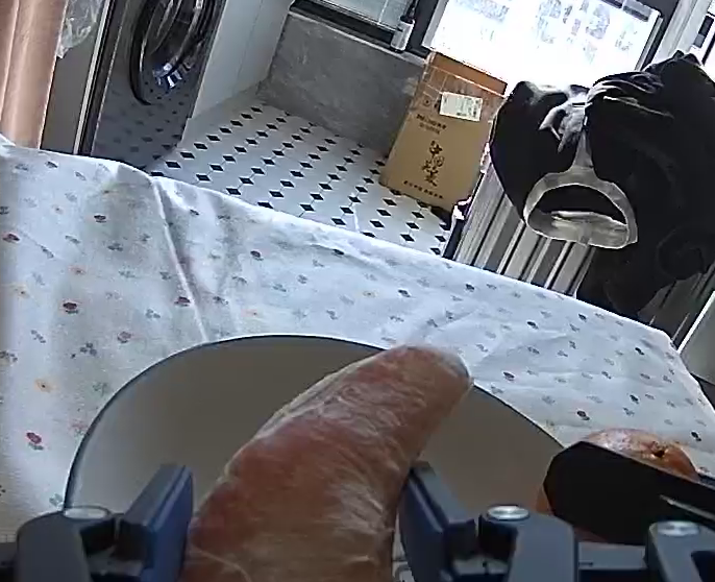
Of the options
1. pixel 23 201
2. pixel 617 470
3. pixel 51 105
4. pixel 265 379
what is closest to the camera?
pixel 617 470

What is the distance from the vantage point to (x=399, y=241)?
219.6 centimetres

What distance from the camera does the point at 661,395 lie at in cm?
45.5

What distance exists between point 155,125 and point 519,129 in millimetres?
1073

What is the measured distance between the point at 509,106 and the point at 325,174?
127.4 cm

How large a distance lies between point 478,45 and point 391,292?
2459 mm

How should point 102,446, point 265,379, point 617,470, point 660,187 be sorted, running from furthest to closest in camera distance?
point 660,187 → point 265,379 → point 102,446 → point 617,470

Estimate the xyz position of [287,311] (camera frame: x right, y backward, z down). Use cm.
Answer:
(-3.5, -39.0, 1.0)

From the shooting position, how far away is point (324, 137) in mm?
2684

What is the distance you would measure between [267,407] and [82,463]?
8.7 centimetres

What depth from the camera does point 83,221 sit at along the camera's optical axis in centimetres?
38.7

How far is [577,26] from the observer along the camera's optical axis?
2.585m

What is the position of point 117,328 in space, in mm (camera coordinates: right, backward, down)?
(-104, -324, 16)

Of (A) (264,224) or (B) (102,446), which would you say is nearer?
(B) (102,446)

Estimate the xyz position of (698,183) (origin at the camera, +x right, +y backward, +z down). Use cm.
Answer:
(52.6, -110.3, -16.4)

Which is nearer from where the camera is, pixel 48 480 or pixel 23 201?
pixel 48 480

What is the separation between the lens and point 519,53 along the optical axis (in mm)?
2675

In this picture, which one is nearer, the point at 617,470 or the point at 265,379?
the point at 617,470

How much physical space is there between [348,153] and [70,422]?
241.7cm

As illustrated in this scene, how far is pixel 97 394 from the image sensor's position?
0.942 feet

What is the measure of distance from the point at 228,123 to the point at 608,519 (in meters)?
2.426

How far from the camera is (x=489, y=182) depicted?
1.299 meters

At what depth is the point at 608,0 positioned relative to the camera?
98.58 inches
